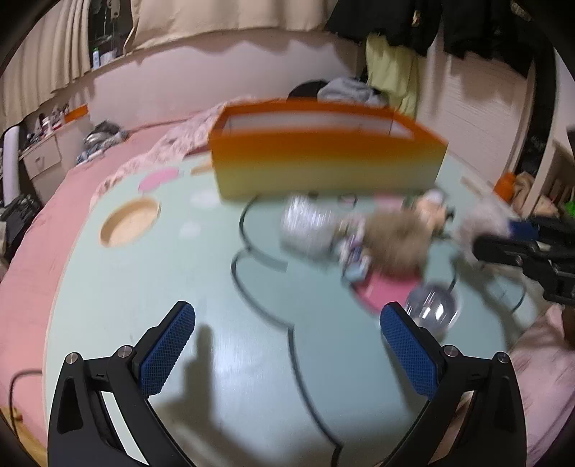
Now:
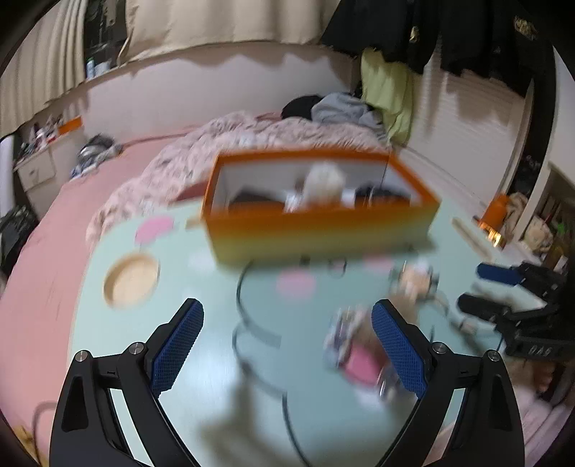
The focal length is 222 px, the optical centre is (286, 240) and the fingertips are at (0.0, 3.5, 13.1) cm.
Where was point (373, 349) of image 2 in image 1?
[388, 271]
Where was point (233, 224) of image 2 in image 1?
[239, 147]
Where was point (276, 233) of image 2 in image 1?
[284, 161]
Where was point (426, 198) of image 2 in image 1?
[433, 140]
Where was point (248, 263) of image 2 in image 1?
[254, 197]
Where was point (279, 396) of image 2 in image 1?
[285, 328]
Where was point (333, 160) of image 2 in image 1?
[340, 113]
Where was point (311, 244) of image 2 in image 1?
[320, 178]
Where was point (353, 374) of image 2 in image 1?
[369, 299]
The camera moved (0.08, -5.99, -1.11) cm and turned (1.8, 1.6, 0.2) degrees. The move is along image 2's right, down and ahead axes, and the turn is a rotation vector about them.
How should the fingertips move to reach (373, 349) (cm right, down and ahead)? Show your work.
Match in image 1: (388, 271)
Lens distortion: too large to triangulate
Estimated depth ≈ 15.6 cm
Right of the camera ≈ 7.2 cm
Down from the camera ≈ 9.0 cm
Offset = (right, down, depth) - fingertips = (7.2, 9.0, 15.6) - (0.0, 3.5, 13.1) = (7.2, 5.5, 2.5) cm
Between the fingers? no
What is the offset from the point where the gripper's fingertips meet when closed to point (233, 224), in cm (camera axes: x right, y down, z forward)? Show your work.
Match in image 1: (239, 147)
Lens distortion: too large to triangulate
Estimated depth ≈ 18.2 cm
Right of the camera = (x - centre x) × depth / focal length = (233 - 286) × 18.2 / 222 = -4.3 cm
Down from the camera = (y - centre y) × depth / focal length = (224 - 240) × 18.2 / 222 = -1.3 cm
Offset = (right, down, depth) - fingertips = (-4.3, -1.3, 18.2) - (0.0, 3.5, 13.1) = (-4.3, -4.8, 5.1) cm
Between the fingers? no
